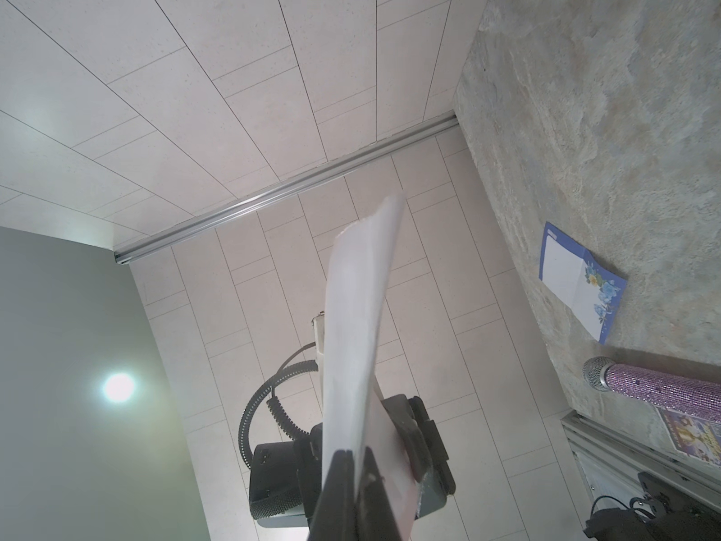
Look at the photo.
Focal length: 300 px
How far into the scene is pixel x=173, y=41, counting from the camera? About 0.387 meters.
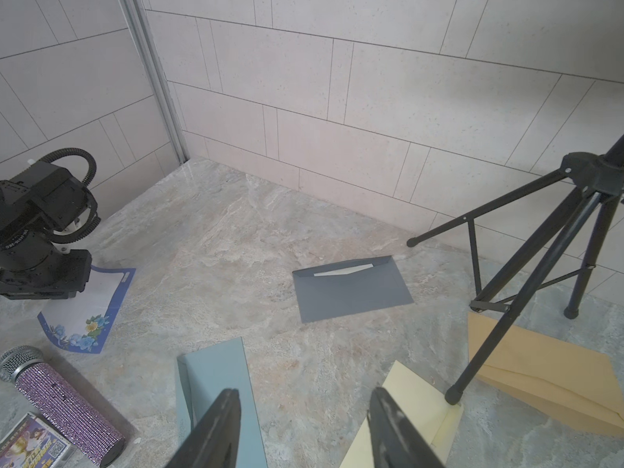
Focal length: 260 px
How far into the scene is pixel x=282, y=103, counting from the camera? About 0.590 meters.
